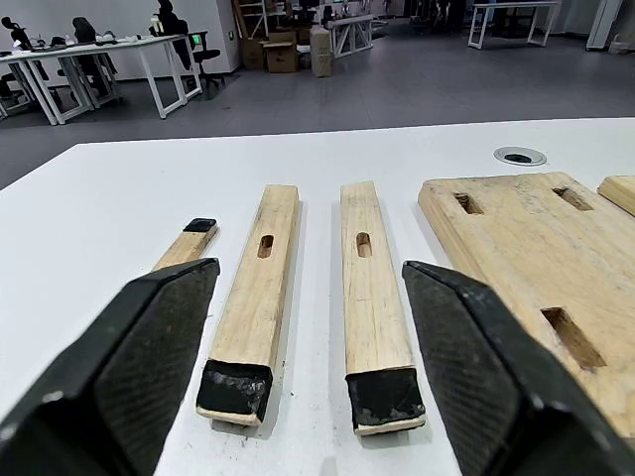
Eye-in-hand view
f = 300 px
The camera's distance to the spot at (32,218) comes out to 33.4 cm.
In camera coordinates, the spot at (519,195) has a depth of 27.1 cm.
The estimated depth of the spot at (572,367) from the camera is 14.5 cm.
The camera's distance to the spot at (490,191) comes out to 27.8 cm.
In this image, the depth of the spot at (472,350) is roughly 6.1 cm.
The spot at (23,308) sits 23.1 cm from the camera.
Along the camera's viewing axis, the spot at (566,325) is 17.0 cm out.
